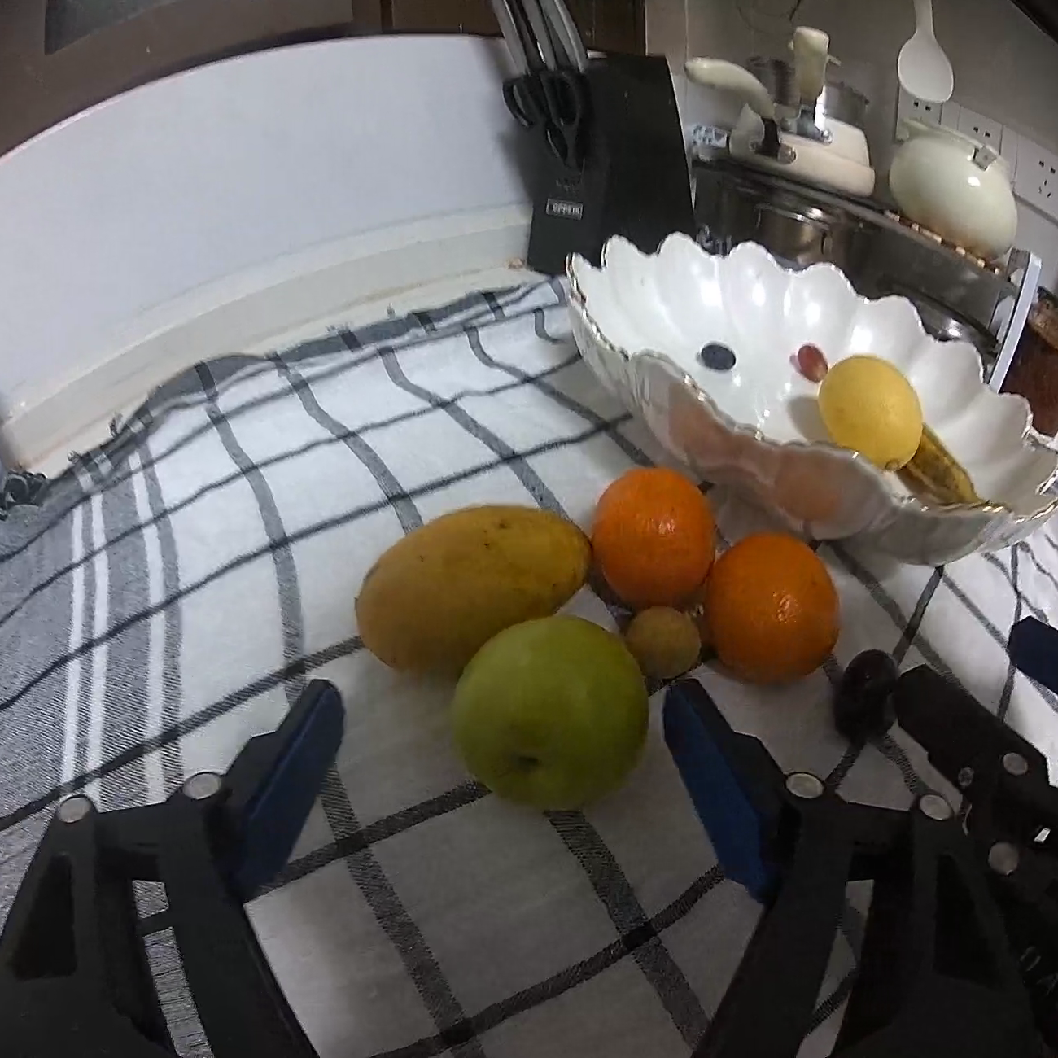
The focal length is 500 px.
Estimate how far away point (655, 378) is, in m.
0.15
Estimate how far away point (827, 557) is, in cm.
18.0
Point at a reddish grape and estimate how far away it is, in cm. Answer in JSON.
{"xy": [809, 358], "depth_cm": 26.6}
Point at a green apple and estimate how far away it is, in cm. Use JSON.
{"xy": [551, 713], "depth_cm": 10.4}
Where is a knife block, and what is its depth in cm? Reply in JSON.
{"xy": [610, 163], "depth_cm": 30.5}
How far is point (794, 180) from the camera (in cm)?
33.6
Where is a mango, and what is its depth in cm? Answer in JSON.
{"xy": [469, 587], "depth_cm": 13.5}
